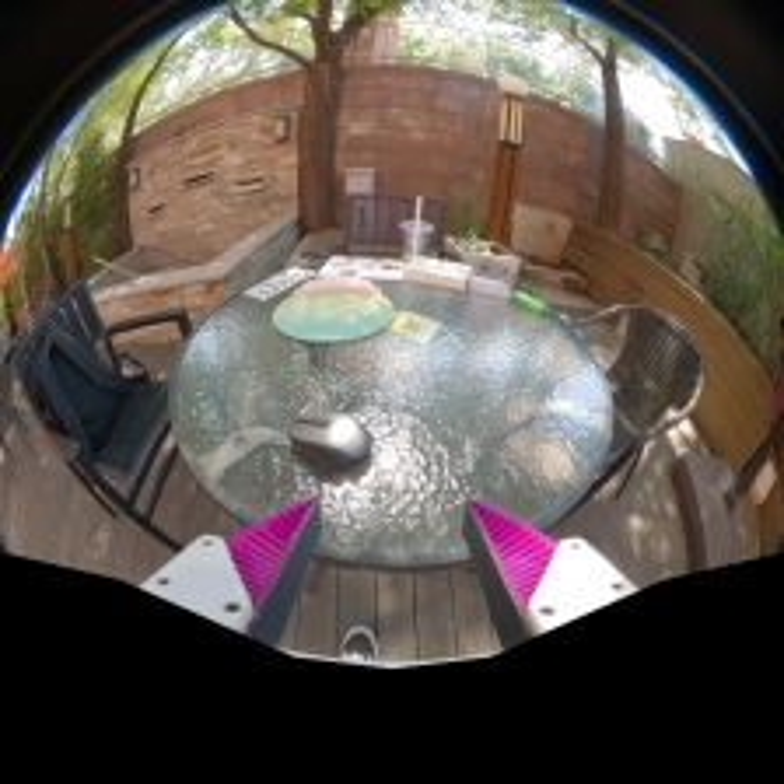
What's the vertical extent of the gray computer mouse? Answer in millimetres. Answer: 35 mm.
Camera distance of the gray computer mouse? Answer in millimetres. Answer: 299 mm.
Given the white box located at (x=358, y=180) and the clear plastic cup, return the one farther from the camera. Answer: The white box.
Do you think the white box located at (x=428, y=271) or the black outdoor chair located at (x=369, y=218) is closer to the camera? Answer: The white box.
